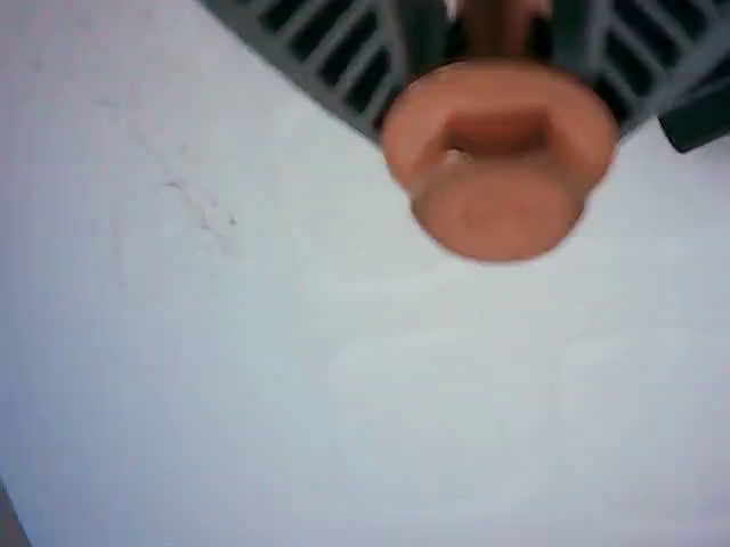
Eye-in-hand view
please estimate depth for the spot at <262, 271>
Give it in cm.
about 28.2 centimeters

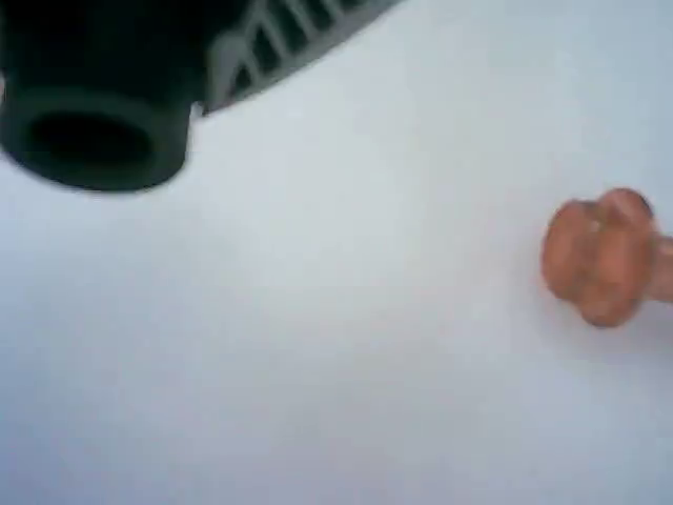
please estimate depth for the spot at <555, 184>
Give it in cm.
about 17.3 centimeters

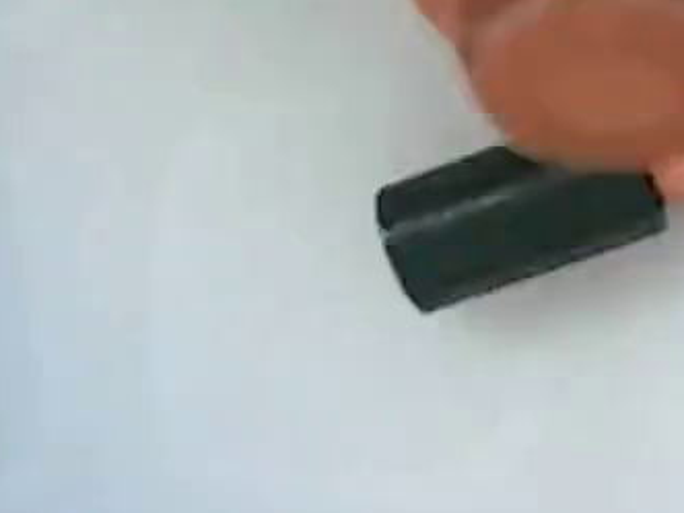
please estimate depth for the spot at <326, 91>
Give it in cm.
about 27.6 centimeters

